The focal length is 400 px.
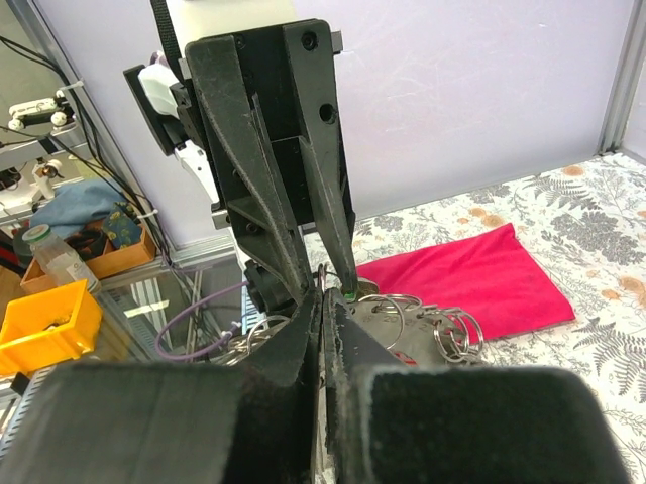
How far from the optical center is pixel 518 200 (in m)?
0.78

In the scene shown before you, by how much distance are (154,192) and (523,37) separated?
2.526 ft

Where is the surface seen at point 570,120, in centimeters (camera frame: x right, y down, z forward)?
(53.0, -27.4, 84.8)

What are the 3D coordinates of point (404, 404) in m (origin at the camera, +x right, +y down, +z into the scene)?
(0.006, 0.013, 0.032)

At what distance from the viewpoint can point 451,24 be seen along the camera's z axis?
69.6 cm

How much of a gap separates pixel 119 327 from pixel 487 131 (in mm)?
830

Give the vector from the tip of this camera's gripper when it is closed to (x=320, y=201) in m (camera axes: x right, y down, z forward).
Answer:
(-0.002, -0.038, 0.022)

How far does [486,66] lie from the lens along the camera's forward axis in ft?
2.46

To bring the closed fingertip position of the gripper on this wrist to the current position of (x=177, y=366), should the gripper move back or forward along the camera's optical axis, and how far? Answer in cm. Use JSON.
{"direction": "back", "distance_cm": 11.4}

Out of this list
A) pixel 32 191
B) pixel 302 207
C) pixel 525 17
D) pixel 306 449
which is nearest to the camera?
pixel 306 449

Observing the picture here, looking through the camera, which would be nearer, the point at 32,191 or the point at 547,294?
the point at 547,294

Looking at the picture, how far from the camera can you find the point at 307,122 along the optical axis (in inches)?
6.77

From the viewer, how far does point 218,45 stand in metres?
0.16

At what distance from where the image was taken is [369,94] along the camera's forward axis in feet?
2.46

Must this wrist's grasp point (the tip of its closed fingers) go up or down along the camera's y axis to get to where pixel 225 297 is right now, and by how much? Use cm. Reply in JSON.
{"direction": "down", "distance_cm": 7.7}

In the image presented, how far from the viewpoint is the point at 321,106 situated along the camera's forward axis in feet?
0.57

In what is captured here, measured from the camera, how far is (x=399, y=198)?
35.31 inches

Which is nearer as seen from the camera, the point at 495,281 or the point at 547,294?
the point at 547,294

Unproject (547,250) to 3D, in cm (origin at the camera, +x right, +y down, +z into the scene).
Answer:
(37.3, 0.7, 66.1)

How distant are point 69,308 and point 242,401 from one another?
0.85 m

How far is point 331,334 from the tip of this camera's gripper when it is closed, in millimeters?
49

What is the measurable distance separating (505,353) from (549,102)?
0.57 m

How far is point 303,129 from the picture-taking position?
178 millimetres

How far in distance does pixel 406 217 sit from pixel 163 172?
0.49 m

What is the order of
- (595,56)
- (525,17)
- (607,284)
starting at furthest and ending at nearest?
(595,56) → (525,17) → (607,284)

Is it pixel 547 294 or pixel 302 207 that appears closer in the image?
pixel 302 207

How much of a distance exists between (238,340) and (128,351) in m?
0.20
